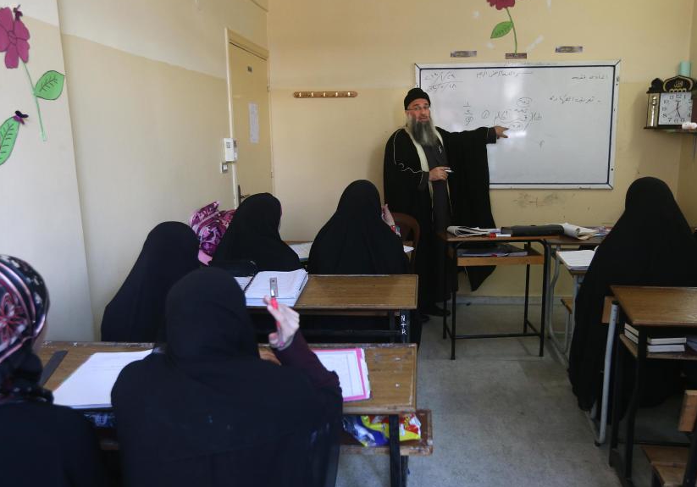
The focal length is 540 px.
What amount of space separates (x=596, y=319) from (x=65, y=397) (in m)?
2.13

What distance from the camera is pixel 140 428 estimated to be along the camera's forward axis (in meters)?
1.06

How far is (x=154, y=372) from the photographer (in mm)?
1116

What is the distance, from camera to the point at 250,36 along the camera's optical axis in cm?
415

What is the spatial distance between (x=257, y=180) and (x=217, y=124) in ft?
2.78

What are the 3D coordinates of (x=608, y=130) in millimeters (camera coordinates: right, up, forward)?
(2137, 925, 4392)

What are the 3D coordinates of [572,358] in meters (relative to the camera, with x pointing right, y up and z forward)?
(1.11, -0.57, 2.64)

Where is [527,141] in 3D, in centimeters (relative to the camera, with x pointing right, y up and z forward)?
(149, 85, 447)

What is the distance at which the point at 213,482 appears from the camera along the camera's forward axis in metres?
1.08

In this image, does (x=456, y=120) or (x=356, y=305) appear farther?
(x=456, y=120)

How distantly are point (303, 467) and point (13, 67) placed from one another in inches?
63.2

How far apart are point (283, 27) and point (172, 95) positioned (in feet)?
6.39

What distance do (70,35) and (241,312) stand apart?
5.38ft

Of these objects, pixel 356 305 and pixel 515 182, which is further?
pixel 515 182

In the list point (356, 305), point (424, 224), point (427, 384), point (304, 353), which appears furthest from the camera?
point (424, 224)

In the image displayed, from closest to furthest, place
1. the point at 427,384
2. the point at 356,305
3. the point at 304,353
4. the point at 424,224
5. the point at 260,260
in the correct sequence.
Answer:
the point at 304,353 < the point at 356,305 < the point at 260,260 < the point at 427,384 < the point at 424,224

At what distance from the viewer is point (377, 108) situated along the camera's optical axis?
15.0 ft

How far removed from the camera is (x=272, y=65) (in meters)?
4.63

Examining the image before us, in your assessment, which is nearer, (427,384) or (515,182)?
(427,384)

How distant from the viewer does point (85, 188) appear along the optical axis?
2282mm

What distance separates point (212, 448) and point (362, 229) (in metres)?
1.76

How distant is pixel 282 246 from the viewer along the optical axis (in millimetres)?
2669

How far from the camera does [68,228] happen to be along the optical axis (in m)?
2.08
